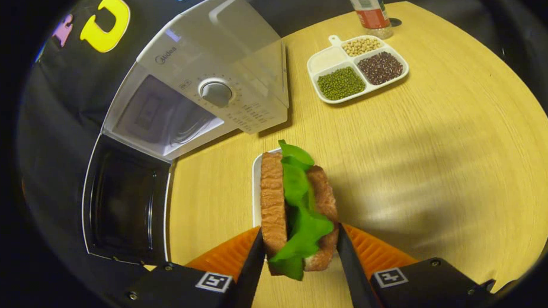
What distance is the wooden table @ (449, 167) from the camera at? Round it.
14 cm.
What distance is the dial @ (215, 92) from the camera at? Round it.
21 cm.
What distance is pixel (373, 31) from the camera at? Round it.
23 cm.
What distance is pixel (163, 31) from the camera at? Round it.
12 cm.
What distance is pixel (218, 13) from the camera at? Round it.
18 cm.
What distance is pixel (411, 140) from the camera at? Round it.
18 cm.
